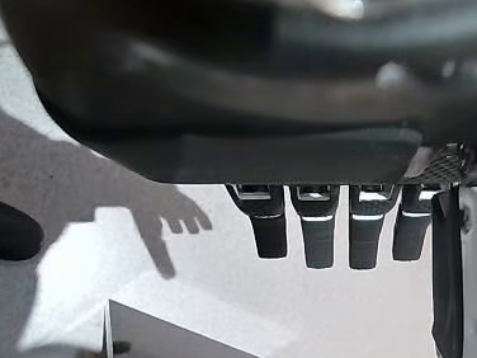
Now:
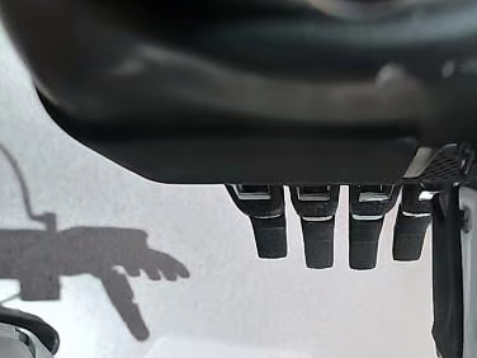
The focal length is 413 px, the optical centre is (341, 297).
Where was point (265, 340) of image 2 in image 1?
[254, 306]
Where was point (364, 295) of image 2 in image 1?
[368, 290]
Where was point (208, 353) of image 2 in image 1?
[193, 301]
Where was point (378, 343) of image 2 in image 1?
[367, 343]
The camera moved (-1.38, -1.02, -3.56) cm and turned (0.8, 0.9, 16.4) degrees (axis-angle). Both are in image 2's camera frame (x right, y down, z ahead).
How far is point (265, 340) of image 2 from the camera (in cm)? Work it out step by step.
Same point in image 1: (254, 306)
Lens distortion: small
Without the rotation = (254, 306) rotated by (-0.8, -0.9, -16.4) degrees = (254, 337)
Disparity in x = 254 - 265 = -11 px
Pixels from centre = 254 - 341 = -87 px
Depth = (focal length · move right - pixels from centre · move ahead) / disparity = (413 · (-1.38) - (-87) · (-3.56)) / (-11) = (-569.94 - 309.72) / (-11) = -879.66 / (-11) = 80.0 cm
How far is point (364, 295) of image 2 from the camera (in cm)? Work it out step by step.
Same point in image 1: (368, 290)
Lens distortion: small
Without the rotation = (368, 290) rotated by (-0.8, -0.9, -16.4) degrees = (359, 289)
Disparity in y = 289 - 295 = -6 px, too small to triangulate
Estimated depth ≈ 93.2 cm
